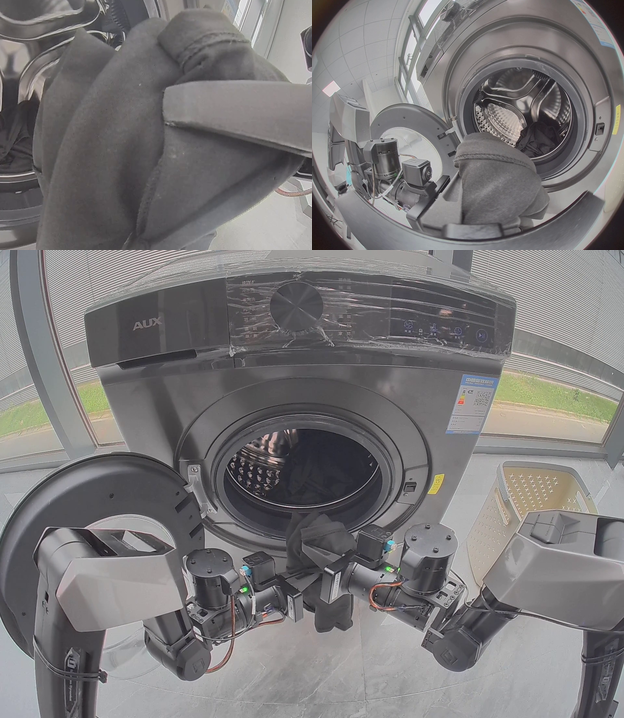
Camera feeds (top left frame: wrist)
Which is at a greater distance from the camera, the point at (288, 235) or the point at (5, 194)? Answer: The point at (288, 235)
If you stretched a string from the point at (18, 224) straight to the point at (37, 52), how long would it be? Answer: Approximately 34.0 cm
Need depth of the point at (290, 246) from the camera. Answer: Approximately 74.3 cm
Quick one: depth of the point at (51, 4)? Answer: Approximately 32.0 cm
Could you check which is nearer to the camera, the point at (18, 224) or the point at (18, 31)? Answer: The point at (18, 224)
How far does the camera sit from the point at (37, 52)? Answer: Approximately 32.8 cm
